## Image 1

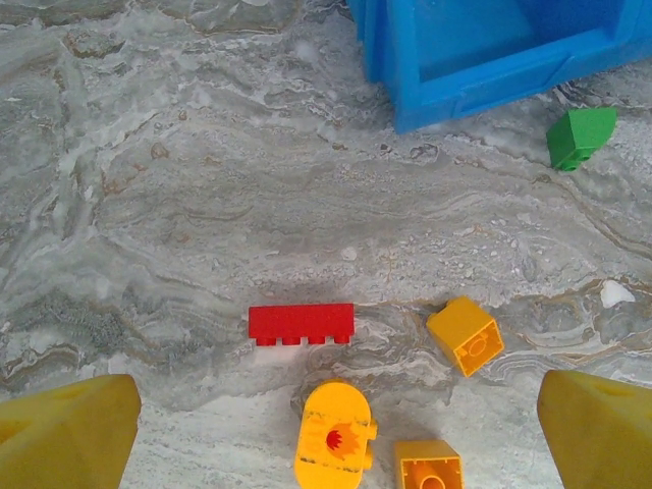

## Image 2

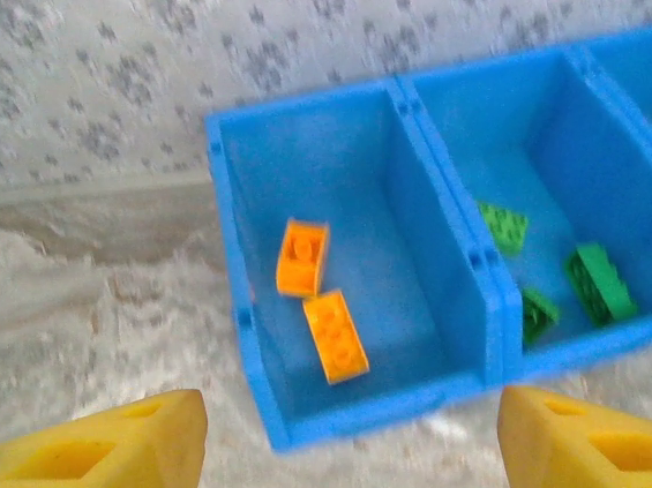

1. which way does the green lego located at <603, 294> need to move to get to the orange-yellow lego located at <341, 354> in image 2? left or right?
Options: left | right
left
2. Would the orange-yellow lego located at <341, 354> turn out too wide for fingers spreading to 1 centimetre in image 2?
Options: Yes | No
Yes
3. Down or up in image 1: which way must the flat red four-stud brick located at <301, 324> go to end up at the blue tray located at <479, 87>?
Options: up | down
up
